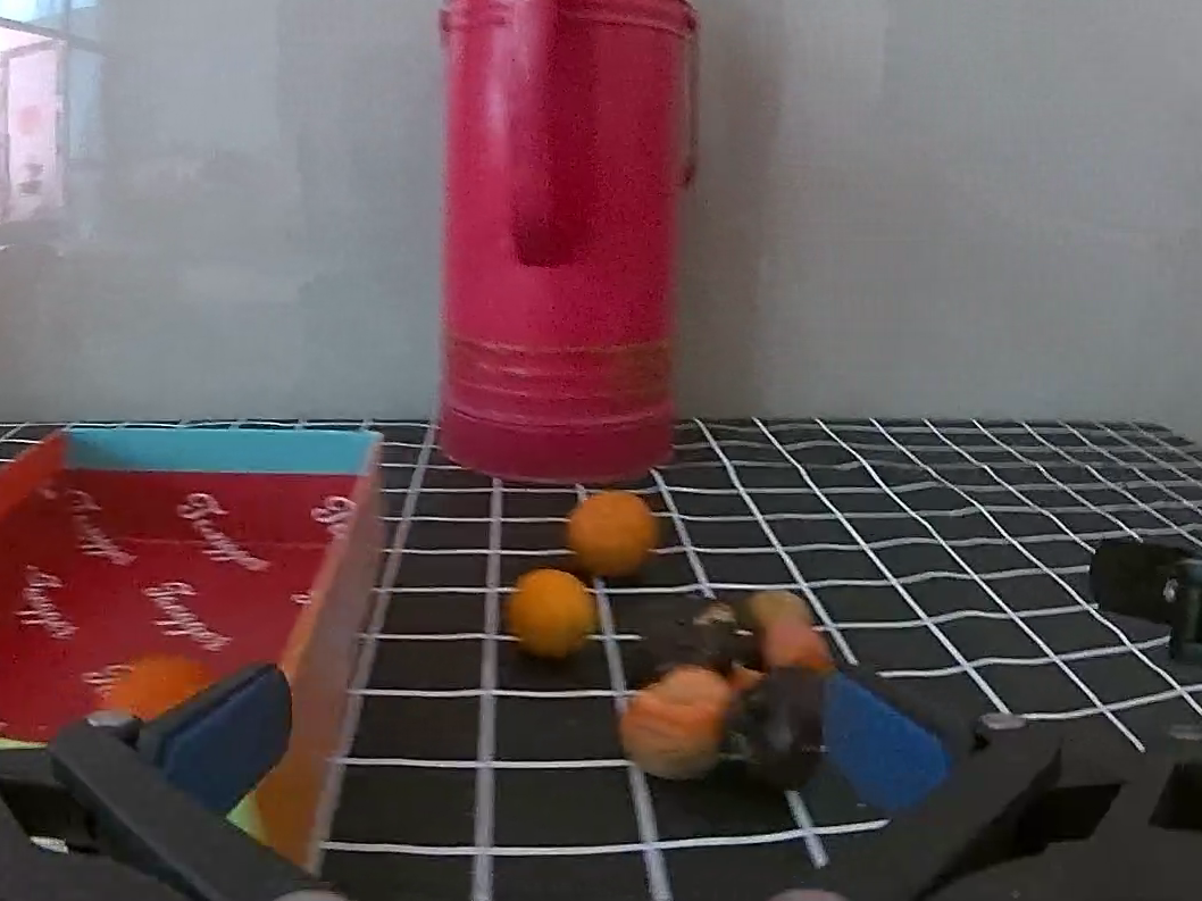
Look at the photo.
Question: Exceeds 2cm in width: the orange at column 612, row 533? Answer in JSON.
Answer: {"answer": true}

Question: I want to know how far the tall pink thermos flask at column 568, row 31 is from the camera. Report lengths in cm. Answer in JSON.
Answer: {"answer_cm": 39.7}

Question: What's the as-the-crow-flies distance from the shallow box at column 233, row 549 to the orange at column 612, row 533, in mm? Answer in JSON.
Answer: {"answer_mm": 177}

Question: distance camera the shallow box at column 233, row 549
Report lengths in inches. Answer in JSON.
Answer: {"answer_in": 14.9}

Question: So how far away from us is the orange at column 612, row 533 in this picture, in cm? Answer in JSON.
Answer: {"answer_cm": 36.3}

